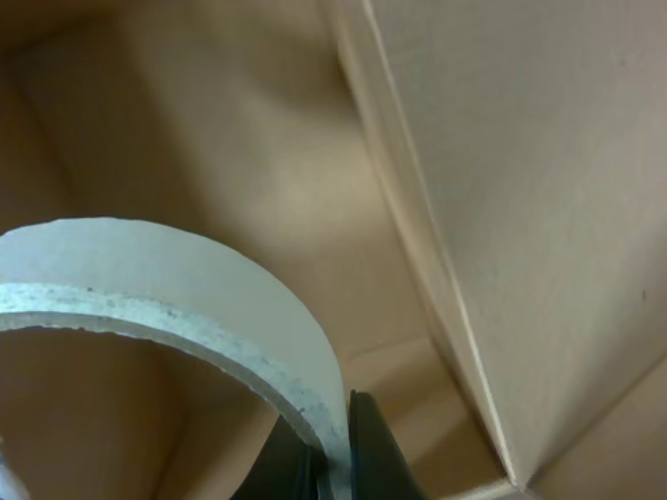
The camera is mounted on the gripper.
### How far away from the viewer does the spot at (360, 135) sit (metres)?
0.20m.

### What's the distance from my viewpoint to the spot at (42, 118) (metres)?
0.20m.

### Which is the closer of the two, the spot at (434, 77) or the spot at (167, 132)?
The spot at (434, 77).

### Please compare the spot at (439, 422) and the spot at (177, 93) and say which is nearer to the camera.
The spot at (439, 422).

